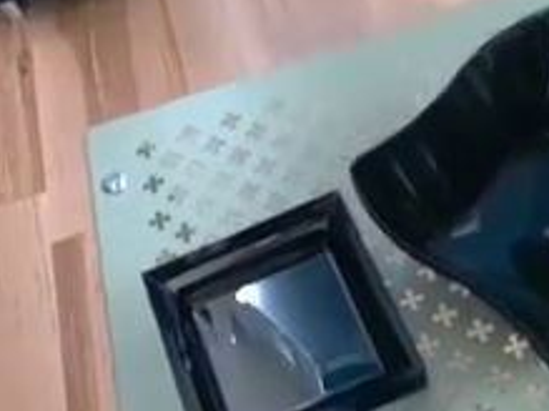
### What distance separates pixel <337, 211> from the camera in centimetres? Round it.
23 cm

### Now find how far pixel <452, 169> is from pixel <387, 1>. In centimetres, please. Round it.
31 cm

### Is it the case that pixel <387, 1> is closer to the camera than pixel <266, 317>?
no

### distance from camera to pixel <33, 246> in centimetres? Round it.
49 cm

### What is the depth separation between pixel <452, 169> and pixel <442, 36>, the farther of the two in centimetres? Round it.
6 cm

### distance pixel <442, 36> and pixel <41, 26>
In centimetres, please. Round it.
38 cm

